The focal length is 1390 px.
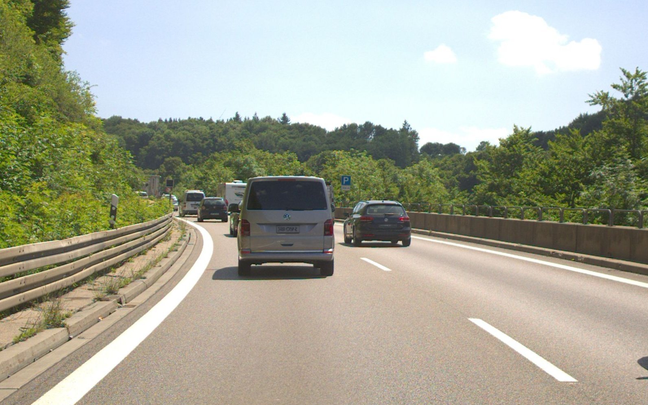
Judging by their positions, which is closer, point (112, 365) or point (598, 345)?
point (112, 365)

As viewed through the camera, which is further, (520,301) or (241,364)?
(520,301)

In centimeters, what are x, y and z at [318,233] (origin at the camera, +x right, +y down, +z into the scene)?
(-11, 56, 2582)

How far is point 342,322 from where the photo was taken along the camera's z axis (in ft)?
55.8

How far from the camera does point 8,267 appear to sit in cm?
1490

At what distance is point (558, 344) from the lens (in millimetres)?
14484

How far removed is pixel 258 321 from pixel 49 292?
2.61 meters

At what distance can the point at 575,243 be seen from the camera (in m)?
37.4

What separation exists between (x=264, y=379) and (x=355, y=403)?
1515 millimetres

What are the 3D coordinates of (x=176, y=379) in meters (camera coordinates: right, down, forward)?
(-1.24, 1.49, 11.79)

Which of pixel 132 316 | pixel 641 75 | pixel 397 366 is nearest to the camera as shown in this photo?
pixel 397 366

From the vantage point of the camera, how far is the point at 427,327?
643 inches

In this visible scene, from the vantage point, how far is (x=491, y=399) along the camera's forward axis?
10.6 metres

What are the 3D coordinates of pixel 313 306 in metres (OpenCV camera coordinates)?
(-0.15, 1.44, 19.51)

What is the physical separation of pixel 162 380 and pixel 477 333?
5.07m

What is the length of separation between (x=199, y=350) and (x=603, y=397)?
468 cm

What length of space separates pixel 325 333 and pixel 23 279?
347cm

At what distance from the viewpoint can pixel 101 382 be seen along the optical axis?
37.7 ft

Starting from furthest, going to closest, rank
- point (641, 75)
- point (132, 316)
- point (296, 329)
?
point (641, 75), point (132, 316), point (296, 329)

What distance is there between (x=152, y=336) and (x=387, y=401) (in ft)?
17.9

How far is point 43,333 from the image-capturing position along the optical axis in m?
13.9

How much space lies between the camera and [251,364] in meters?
12.8

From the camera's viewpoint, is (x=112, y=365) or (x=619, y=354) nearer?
(x=112, y=365)
